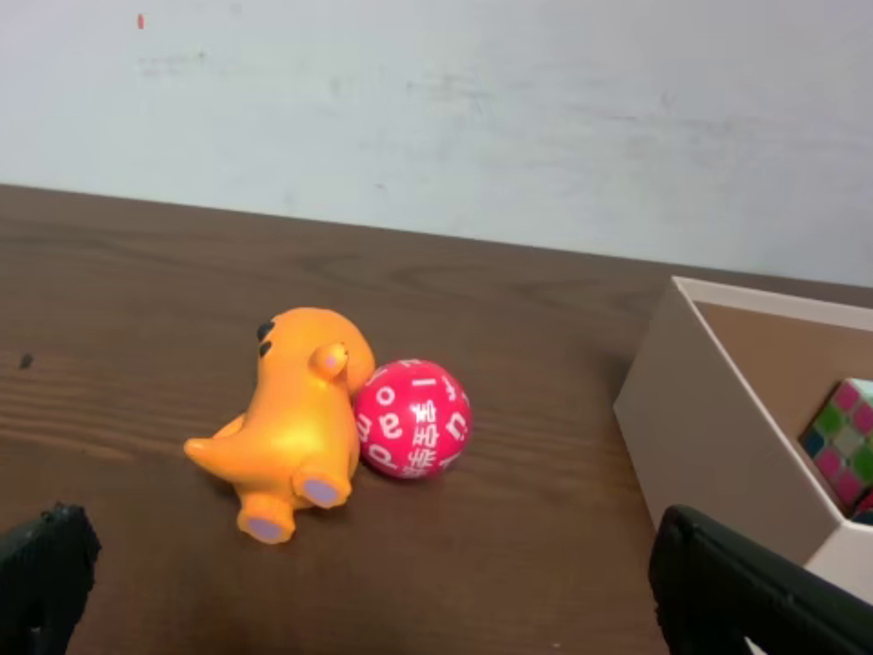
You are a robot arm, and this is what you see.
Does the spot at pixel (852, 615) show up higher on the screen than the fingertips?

No.

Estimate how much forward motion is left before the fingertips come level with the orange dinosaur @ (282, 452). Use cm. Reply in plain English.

Counting only the direction the gripper points, the orange dinosaur @ (282, 452) is ahead of the jaw tips by 13.4 centimetres.

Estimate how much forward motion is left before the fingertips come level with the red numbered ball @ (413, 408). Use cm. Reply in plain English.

Counting only the direction the gripper points, the red numbered ball @ (413, 408) is ahead of the jaw tips by 17.4 centimetres.

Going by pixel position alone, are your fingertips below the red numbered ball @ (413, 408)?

Yes.

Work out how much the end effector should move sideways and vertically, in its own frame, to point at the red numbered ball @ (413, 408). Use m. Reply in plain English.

The alignment correction needed for the red numbered ball @ (413, 408) in the gripper's own frame is 0.025 metres right and 0.091 metres down.

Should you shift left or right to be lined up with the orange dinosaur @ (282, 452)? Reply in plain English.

The lateral correction needed for the orange dinosaur @ (282, 452) is to the left.

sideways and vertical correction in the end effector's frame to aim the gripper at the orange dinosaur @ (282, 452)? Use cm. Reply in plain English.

In gripper coordinates, pointing the fingers straight at the orange dinosaur @ (282, 452) calls for a shift of 3.4 centimetres left and 8.6 centimetres down.

